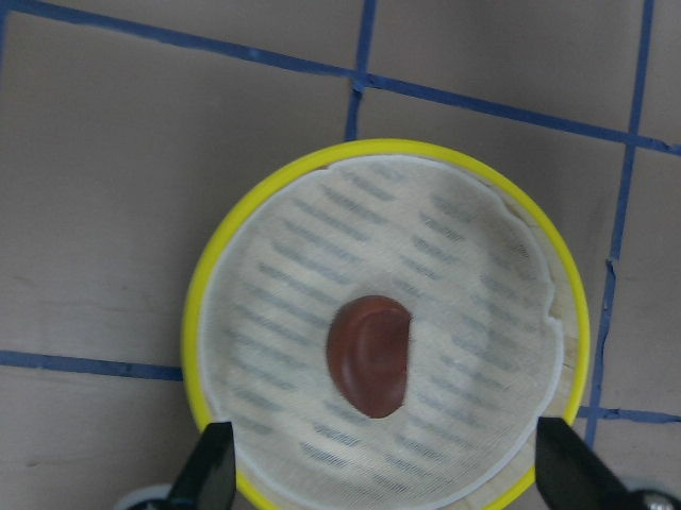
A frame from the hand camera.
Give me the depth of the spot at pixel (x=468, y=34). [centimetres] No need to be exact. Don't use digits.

thirty-nine centimetres

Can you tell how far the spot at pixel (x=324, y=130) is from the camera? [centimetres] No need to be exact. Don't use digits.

thirty-seven centimetres

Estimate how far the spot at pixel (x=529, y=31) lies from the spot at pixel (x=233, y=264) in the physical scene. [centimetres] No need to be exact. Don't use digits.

thirty-one centimetres

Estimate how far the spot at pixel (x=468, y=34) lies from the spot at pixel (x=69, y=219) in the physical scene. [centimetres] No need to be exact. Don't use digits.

thirty-three centimetres

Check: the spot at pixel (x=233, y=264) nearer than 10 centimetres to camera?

no

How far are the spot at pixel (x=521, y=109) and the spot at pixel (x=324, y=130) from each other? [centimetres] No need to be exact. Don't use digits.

seventeen centimetres

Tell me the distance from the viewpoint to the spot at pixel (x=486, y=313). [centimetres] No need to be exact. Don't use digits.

thirty-one centimetres

